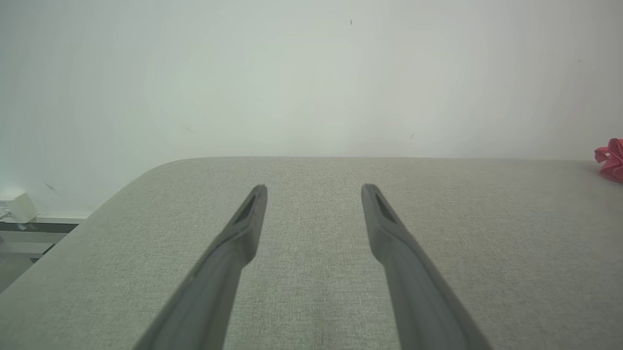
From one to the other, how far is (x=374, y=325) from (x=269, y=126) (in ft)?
1.69

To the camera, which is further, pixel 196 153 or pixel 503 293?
pixel 196 153

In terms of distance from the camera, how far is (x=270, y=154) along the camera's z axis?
634 mm

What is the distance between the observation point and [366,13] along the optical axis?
0.49 metres

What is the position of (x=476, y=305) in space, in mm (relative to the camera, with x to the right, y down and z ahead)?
(143, 104, 198)

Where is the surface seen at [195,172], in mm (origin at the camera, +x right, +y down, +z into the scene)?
(-205, -23, 410)

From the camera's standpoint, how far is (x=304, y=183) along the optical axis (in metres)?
0.36

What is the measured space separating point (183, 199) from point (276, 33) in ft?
1.32

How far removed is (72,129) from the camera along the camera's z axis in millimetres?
585

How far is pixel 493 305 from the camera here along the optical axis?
0.20 meters

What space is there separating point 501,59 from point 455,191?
16.98 inches

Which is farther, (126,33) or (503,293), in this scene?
(126,33)

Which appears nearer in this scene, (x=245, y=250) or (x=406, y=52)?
(x=245, y=250)

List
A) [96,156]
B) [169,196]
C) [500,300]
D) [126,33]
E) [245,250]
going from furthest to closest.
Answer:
1. [96,156]
2. [126,33]
3. [169,196]
4. [500,300]
5. [245,250]

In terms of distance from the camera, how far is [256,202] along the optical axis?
95 millimetres

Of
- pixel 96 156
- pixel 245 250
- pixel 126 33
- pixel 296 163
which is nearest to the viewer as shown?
pixel 245 250

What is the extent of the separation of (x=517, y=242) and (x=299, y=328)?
25.4 centimetres

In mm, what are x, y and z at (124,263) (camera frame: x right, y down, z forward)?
(-198, 82, 239)

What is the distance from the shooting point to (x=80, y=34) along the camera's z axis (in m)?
0.48

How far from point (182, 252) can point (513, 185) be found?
0.48m

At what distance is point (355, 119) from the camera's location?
0.60 metres

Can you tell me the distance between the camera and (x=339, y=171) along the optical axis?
0.39 metres

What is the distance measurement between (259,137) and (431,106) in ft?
1.46
